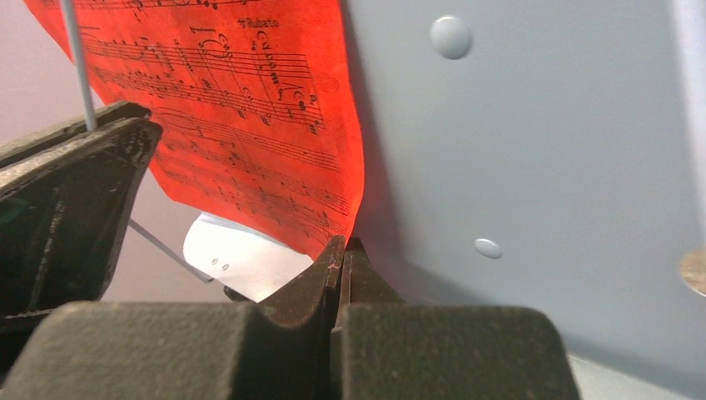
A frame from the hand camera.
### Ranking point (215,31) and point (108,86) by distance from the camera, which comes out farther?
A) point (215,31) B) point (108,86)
B)

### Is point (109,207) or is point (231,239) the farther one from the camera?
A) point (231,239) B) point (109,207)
A)

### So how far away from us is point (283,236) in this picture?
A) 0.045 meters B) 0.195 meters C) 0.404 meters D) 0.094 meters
B)

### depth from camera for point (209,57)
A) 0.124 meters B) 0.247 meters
A)

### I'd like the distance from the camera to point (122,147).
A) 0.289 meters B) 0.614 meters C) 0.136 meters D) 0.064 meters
C)

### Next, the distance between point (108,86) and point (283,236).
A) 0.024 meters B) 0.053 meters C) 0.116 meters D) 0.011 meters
C)

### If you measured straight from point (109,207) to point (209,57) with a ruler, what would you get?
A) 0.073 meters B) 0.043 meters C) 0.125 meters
A)

